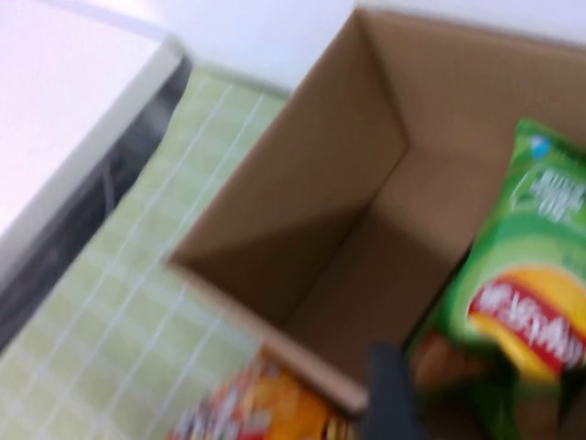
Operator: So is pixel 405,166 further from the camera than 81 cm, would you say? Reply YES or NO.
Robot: NO
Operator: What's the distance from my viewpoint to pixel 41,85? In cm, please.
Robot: 70.6 cm
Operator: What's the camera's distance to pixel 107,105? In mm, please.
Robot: 631 mm
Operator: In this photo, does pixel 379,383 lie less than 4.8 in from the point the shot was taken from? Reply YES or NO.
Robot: YES
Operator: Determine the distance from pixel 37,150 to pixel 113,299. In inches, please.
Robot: 9.8 in
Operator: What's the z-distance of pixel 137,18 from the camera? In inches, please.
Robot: 24.5 in
